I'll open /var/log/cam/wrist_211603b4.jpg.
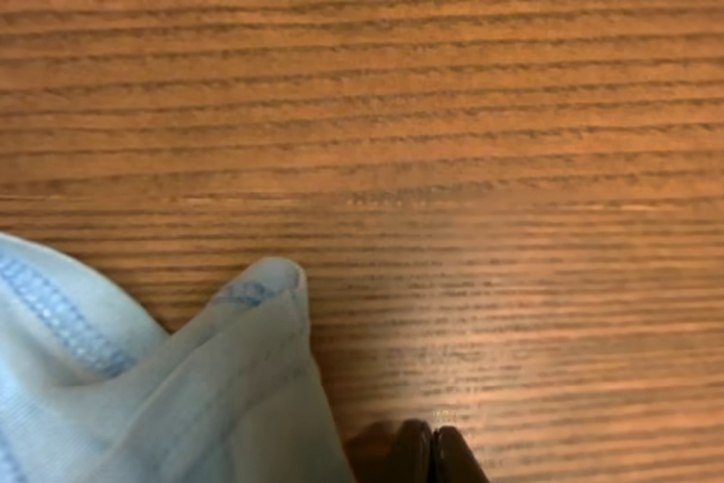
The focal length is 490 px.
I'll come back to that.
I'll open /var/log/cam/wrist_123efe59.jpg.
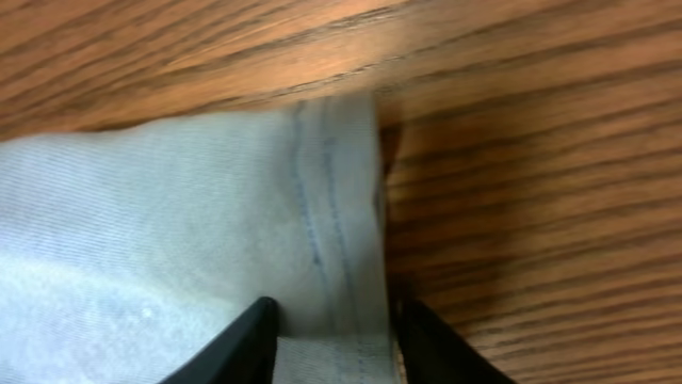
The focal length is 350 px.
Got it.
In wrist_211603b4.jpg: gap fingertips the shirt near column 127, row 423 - 6 cm
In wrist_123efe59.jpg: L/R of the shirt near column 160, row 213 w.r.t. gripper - left
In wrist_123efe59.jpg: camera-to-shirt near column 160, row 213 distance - 9 cm
